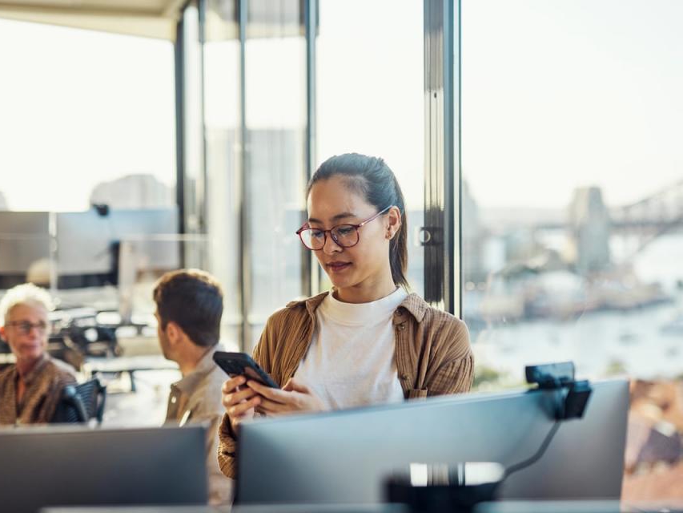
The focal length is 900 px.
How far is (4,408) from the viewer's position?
9.58 ft

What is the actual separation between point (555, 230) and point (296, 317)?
1.13 meters

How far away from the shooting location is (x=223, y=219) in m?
5.06

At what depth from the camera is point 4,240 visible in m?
4.31

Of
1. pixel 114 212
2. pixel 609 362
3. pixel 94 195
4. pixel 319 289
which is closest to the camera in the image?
pixel 609 362

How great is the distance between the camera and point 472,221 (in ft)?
7.87

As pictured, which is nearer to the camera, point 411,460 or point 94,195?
point 411,460

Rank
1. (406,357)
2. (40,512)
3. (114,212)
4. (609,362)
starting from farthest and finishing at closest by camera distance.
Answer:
(114,212) → (609,362) → (406,357) → (40,512)

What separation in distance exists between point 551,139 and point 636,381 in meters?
0.71

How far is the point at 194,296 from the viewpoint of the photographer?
2570 mm

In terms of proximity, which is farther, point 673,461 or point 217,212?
point 217,212

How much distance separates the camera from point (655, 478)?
2056mm

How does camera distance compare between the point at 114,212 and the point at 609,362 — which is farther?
the point at 114,212

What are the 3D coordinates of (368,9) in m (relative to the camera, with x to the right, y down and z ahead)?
(0.08, -0.76, 2.76)

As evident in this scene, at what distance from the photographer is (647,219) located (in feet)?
6.69

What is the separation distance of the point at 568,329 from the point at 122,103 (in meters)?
4.26

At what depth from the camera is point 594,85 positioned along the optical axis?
2090 mm

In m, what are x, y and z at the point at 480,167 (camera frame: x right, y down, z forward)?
(0.36, -0.23, 2.33)

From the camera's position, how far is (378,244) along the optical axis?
1821 mm

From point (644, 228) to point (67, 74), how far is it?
5025mm

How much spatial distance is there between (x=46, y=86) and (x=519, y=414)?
5.70 metres

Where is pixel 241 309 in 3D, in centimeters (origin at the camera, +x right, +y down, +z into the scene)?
(-51, 26, 454)

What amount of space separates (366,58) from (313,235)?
1156 mm
